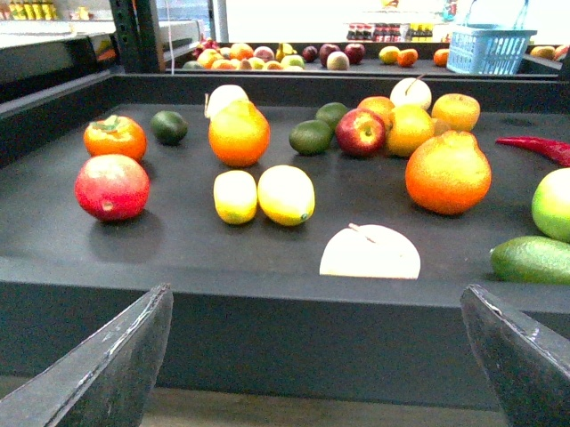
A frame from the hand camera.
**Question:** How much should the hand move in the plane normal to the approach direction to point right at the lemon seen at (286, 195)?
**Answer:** Left: 0.7 cm / down: 10.7 cm

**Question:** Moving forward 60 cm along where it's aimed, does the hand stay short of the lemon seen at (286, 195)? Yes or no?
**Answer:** No

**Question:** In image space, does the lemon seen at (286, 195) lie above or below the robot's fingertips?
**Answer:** Above

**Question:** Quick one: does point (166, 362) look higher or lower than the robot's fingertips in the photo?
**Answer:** Lower

